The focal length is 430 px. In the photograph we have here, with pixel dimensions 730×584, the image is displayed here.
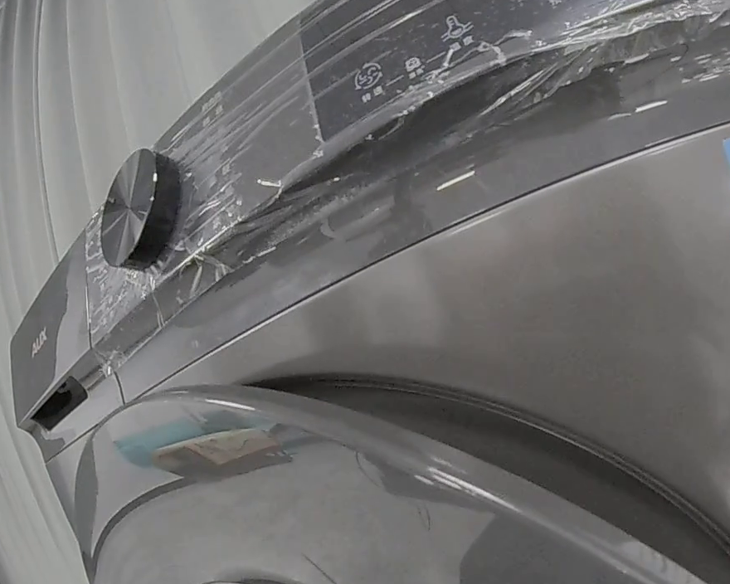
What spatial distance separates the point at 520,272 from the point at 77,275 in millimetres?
275

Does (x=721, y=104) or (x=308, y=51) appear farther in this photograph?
(x=308, y=51)

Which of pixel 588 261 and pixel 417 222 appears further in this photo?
pixel 417 222

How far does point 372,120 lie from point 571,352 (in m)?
0.100

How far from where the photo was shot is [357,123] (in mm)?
150

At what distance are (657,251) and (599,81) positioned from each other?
0.180ft

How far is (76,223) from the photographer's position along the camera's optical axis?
0.998m

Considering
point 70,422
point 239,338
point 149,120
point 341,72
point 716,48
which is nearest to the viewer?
point 716,48

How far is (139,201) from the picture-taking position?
0.664 feet

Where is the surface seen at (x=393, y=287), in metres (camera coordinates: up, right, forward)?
(0.002, 0.010, 0.152)

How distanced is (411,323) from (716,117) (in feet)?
0.386

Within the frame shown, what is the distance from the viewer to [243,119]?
187mm

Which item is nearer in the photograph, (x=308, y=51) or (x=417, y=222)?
(x=417, y=222)

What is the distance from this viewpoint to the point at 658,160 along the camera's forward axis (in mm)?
110

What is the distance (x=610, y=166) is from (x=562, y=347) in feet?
0.189

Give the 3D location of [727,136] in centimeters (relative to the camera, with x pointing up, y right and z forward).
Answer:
(5.2, 10.2, 10.0)

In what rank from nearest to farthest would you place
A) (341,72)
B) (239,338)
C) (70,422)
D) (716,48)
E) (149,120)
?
1. (716,48)
2. (341,72)
3. (239,338)
4. (70,422)
5. (149,120)

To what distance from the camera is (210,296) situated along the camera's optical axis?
0.196 metres

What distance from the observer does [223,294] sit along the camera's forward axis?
0.192 m

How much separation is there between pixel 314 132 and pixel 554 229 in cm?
9.1

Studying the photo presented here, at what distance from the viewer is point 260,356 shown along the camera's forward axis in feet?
0.601

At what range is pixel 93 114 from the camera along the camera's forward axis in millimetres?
973

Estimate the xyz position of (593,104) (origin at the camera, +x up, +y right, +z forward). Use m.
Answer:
(0.060, 0.066, 0.119)
